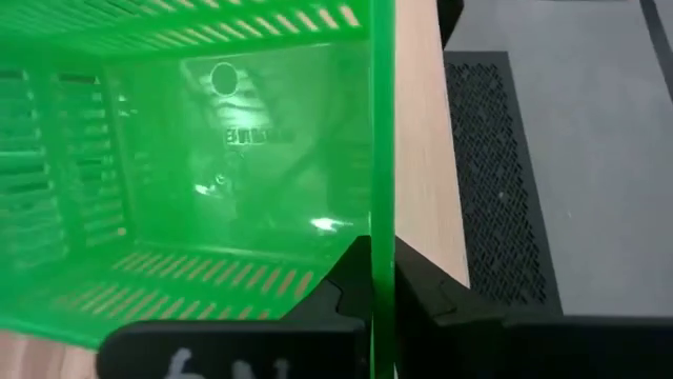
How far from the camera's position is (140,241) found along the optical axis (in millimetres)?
250

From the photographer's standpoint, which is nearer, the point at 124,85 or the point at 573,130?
the point at 124,85

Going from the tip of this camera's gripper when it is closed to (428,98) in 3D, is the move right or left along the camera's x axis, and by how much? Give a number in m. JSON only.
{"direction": "right", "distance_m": 0.072}

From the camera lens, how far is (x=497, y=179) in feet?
3.48

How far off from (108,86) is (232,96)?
0.10 metres

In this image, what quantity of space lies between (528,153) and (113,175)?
3.779 feet

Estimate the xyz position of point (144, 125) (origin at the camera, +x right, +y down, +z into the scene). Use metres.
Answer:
(-0.135, -0.045, 0.234)

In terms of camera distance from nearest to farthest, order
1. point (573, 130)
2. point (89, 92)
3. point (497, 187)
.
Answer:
point (89, 92) < point (497, 187) < point (573, 130)

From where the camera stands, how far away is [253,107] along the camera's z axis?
0.21m

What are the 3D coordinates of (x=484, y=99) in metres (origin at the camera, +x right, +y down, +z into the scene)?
(0.490, -0.310, 1.150)

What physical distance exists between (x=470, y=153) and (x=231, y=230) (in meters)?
0.99

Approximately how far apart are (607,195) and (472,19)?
0.82m

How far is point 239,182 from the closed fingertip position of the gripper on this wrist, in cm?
13.4

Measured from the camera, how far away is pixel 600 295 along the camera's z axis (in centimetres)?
106.1

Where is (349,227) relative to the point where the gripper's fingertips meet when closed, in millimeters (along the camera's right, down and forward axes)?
(-5, 3, 89)

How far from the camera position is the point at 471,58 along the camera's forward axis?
1.20 metres

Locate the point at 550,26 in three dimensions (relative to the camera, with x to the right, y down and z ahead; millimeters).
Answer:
(856, -666, 1370)

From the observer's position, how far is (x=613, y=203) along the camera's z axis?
3.819 ft

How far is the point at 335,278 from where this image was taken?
0.07 metres

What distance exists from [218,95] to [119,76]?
0.267 ft

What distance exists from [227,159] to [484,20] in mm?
1462

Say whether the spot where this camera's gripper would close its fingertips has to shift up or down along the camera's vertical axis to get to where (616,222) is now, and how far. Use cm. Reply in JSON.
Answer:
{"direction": "down", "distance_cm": 8.8}

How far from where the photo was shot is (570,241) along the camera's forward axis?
1108 mm

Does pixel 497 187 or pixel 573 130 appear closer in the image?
pixel 497 187

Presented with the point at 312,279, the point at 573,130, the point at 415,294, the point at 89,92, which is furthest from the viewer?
the point at 573,130

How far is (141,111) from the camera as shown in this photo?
0.763ft
